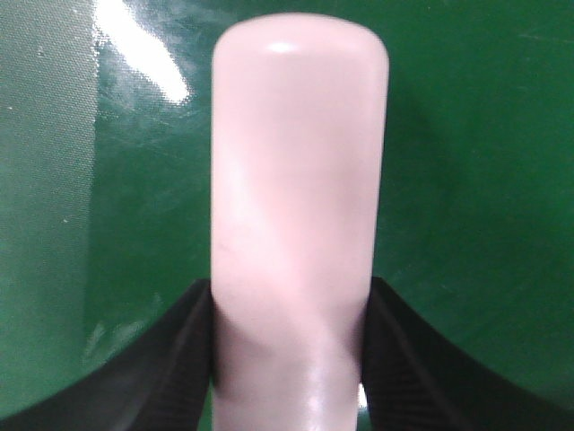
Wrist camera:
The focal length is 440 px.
Assess if the spot at (347, 252) is at a larger distance from the camera than the spot at (212, 29). Return JSON.
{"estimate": false}
Assess if the spot at (170, 269) is at a larger distance from the camera than the spot at (273, 43). Return JSON.
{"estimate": true}
Check whether the distance from the camera to the spot at (173, 115) is below 40 cm. Return JSON.
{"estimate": true}
How far away does the spot at (431, 91) sit from the point where this was shot (cm)? Return JSON.
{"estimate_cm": 20.7}
Depth estimate for the spot at (439, 243), please. Report lengths in cm. Return JSON.
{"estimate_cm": 22.6}
How far does the spot at (170, 269) sit from the spot at (431, 91) (cm)? Return JSON.
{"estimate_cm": 15.5}
